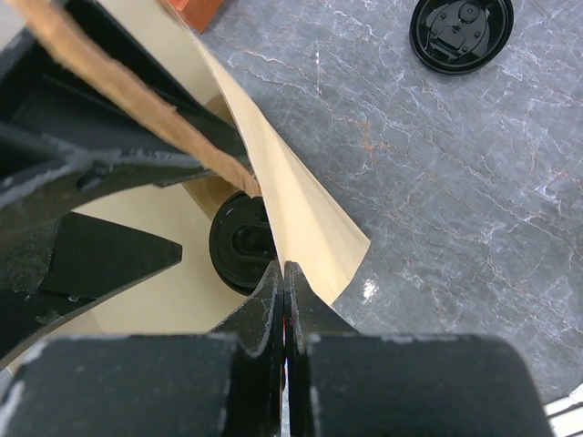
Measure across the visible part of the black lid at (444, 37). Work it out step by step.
True span ~ 8.7 cm
Endpoints: (410, 37), (508, 37)
Span in the image = 508 - 410 = 98 px
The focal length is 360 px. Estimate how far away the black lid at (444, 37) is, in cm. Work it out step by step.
Depth = focal length * true span / span in the image = 360 * 8.7 / 98 = 32.0 cm
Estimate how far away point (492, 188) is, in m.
0.360
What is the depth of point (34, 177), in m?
0.069
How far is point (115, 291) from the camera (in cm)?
16.6
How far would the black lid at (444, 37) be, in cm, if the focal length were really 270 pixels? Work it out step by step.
Depth = focal length * true span / span in the image = 270 * 8.7 / 98 = 24.0 cm
